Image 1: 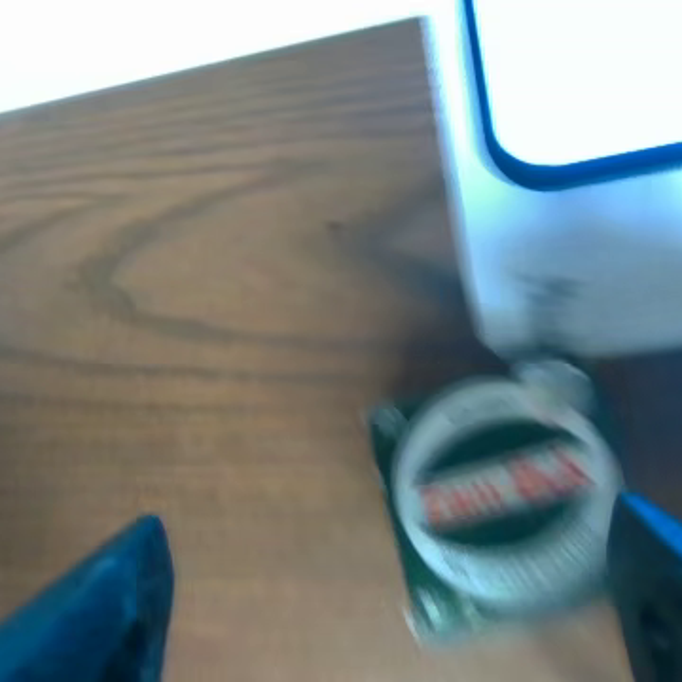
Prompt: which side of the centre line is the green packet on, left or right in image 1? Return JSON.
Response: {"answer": "right"}

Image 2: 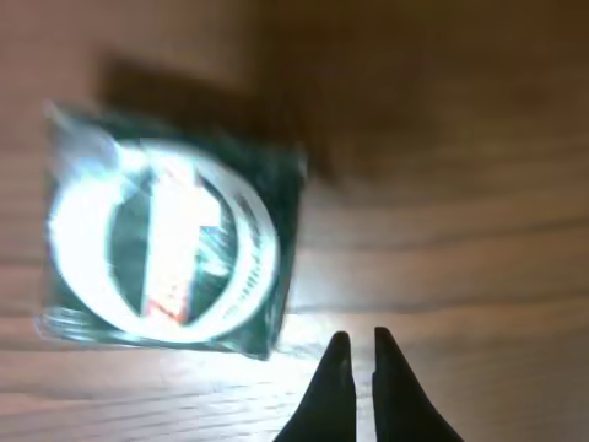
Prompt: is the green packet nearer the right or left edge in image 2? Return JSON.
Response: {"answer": "left"}

